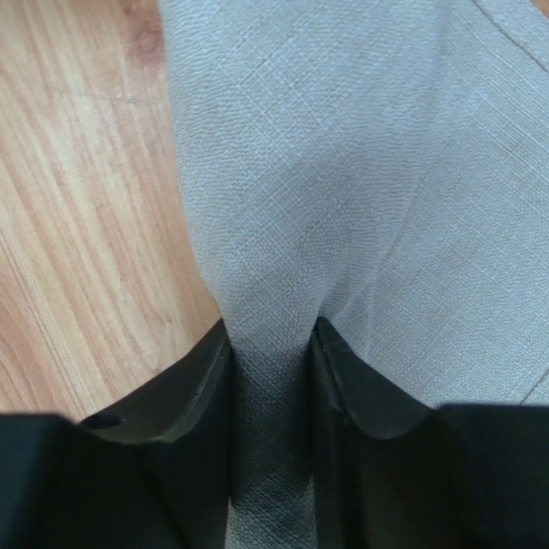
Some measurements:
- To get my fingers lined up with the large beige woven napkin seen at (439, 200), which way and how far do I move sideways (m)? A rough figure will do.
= 0.05 right
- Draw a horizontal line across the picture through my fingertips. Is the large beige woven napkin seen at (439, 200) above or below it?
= Above.
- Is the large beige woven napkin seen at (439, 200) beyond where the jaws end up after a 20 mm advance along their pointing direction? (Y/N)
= Y.
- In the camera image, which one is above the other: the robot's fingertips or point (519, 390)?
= The robot's fingertips.
